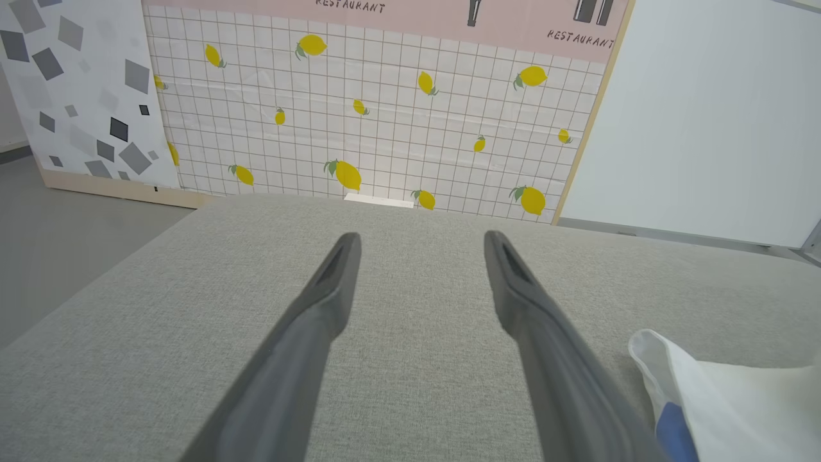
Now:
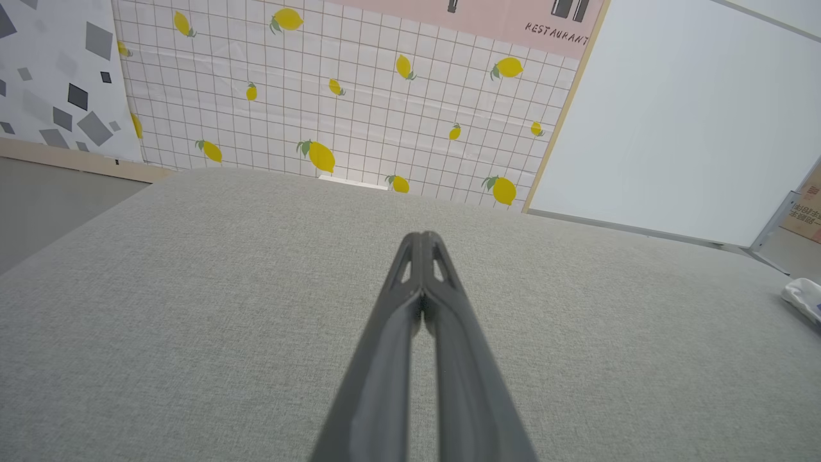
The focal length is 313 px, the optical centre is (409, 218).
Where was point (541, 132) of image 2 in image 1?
[569, 139]
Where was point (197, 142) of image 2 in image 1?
[230, 167]
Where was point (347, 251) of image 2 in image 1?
[383, 277]
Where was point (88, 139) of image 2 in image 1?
[129, 168]
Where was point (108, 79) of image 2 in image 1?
[146, 112]
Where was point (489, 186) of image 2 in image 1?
[516, 196]
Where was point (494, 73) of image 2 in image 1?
[517, 83]
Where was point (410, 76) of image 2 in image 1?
[433, 91]
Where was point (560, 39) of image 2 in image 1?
[584, 44]
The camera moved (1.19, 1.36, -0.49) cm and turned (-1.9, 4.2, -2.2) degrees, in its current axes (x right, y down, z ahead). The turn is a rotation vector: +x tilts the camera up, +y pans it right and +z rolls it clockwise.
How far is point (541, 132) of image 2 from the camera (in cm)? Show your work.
Match in image 1: (569, 139)
Lens distortion: small
With the camera's turn undone = (569, 139) rotated by (1.9, -4.2, 2.2) degrees = (545, 136)
Disparity in x = 545 - 541 = 4 px, too small to triangulate
Depth by eye ≈ 92.2 cm
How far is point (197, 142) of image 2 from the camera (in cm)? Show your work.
Match in image 1: (230, 167)
Lens distortion: small
With the camera's turn undone = (230, 167) rotated by (1.9, -4.2, 2.2) degrees = (199, 146)
Disparity in y = 146 - 142 = 4 px, too small to triangulate
Depth by eye ≈ 95.8 cm
